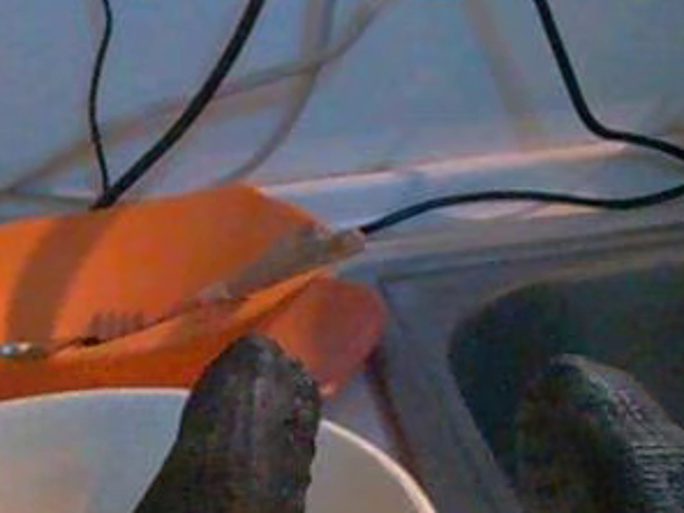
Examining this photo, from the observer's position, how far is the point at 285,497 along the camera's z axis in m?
0.075

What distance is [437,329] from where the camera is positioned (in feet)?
1.385

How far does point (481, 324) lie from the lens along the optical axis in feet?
1.430

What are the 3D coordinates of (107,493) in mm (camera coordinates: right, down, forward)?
(-54, 55, 212)

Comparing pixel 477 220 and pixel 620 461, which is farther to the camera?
pixel 477 220

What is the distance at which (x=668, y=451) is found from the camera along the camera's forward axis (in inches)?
2.90

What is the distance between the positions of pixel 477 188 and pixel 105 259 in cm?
22.9

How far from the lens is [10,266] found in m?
0.411

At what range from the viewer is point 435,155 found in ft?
1.802

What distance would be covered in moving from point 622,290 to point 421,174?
14.2cm

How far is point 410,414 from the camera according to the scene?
34.8 cm

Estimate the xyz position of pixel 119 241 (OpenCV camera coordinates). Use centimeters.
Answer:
(-10.2, -0.6, 42.7)

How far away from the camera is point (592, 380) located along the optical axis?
0.088 metres

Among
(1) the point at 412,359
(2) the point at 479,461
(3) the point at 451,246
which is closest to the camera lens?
(2) the point at 479,461

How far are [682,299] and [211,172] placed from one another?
0.261 m

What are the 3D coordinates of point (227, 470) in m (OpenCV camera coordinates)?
(-0.009, 0.017, 0.073)

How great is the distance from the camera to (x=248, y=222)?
41.6 centimetres

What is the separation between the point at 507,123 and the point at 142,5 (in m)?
0.213

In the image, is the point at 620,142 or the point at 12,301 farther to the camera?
the point at 620,142

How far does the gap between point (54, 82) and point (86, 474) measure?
33.4 centimetres

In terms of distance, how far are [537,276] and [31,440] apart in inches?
12.14

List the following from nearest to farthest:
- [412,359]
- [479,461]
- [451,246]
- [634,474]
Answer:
[634,474]
[479,461]
[412,359]
[451,246]

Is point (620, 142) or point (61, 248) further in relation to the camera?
point (620, 142)
